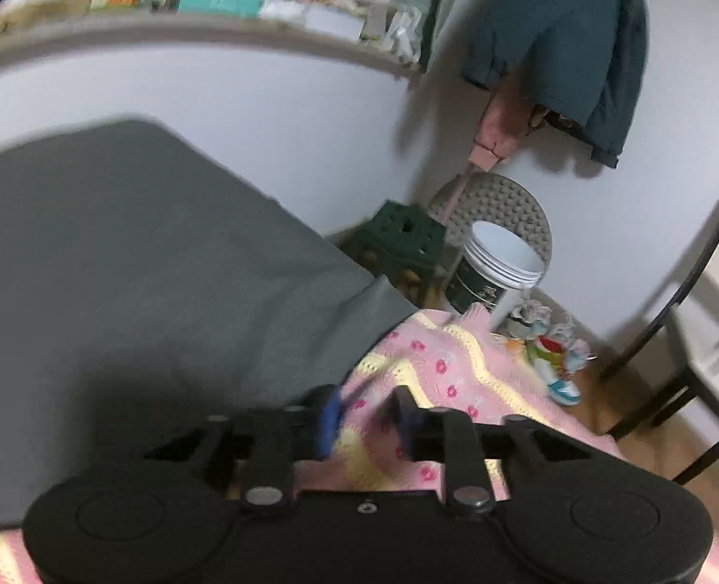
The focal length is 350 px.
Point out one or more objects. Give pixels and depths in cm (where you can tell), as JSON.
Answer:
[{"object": "white bucket", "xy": [497, 272], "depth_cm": 86.1}, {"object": "black-framed chair", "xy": [685, 362]}, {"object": "green plastic stool", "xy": [402, 238], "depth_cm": 84.3}]

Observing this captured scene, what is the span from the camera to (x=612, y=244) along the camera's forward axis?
3.253 ft

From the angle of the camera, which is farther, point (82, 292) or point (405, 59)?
point (405, 59)

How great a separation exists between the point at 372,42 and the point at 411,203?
750 millimetres

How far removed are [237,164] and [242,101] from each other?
125 mm

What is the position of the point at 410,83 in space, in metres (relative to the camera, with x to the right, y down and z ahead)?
(0.136, -0.574, 0.845)

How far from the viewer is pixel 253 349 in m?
0.15

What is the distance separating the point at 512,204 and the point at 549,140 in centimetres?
27.4

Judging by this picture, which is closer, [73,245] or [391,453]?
[391,453]

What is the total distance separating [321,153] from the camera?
76.6 centimetres

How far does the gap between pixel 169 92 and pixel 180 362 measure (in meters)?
0.45

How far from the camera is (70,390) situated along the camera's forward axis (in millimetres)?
108

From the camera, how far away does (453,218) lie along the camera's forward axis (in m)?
1.12

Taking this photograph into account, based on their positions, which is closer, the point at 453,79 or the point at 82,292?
the point at 82,292

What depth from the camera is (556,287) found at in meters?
1.18

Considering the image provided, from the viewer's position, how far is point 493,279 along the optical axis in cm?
87.7

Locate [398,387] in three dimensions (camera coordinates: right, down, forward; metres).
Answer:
(0.015, 0.037, 0.133)

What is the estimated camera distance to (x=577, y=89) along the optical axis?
60.7 cm
